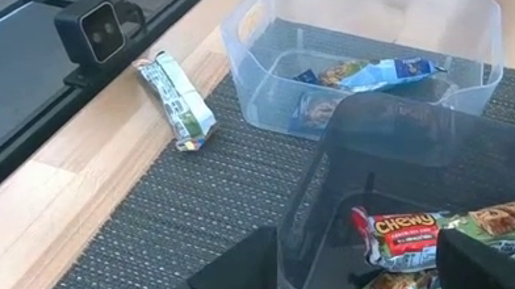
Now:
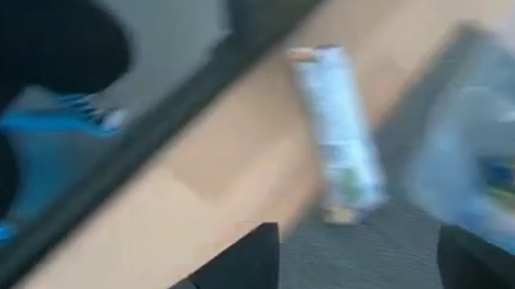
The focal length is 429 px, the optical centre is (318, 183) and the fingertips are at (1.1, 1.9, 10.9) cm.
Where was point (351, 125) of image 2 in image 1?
[184, 87]
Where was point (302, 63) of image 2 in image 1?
[143, 66]
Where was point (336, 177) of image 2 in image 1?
[179, 122]
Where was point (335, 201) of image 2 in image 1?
[183, 138]
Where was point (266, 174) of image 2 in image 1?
[123, 140]
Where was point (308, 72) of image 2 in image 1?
[145, 69]
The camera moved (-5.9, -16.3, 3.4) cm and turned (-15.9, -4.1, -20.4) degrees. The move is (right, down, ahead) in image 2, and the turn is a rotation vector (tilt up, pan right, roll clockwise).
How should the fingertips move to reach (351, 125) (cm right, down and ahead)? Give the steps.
In image 1: (184, 87)
Lens distortion: small
Corrected for the turn = (184, 87) rotated by (15.9, 4.1, 20.4) degrees = (271, -86)
Shift in y = -86 - 125 = -211 px
Pixels from centre = -86 - 183 = -269 px
Depth = (focal length · move down - pixels from centre · move ahead) / shift = (429 · (-16.3) - (-269) · 3.4) / (-211) = (-6992.7 - (-914.6)) / (-211) = -6078.1 / (-211) = 28.8 cm
Right of the camera = (x - centre x) · depth / focal length = (351 - 318) · 28.8 / 429 = 2.2 cm
Down from the camera = (y - centre y) · depth / focal length = (125 - 183) · 28.8 / 429 = -3.9 cm
Offset = (right, down, depth) - fingertips = (2.2, -3.9, 28.8) - (1.1, 1.9, 10.9) = (1.1, -5.8, 17.9) cm
If I closed now, would that point be between the fingertips? no
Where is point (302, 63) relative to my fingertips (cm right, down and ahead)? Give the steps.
In image 1: (143, 66)
Lens distortion: small
Corrected for the turn = (143, 66) rotated by (15.9, 4.1, 20.4) degrees = (235, -127)
Shift in y = -127 - 63 = -190 px
Pixels from centre = -127 - 183 = -310 px
Depth = (focal length · move down - pixels from centre · move ahead) / shift = (429 · (-16.3) - (-310) · 3.4) / (-190) = (-6992.7 - (-1054)) / (-190) = -5938.7 / (-190) = 31.3 cm
Right of the camera = (x - centre x) · depth / focal length = (302 - 318) · 31.3 / 429 = -1.2 cm
Down from the camera = (y - centre y) · depth / focal length = (63 - 183) · 31.3 / 429 = -8.8 cm
Offset = (right, down, depth) - fingertips = (-1.2, -8.8, 31.3) - (1.1, 1.9, 10.9) = (-2.3, -10.7, 20.4) cm
If I closed now, would that point be between the fingertips? no
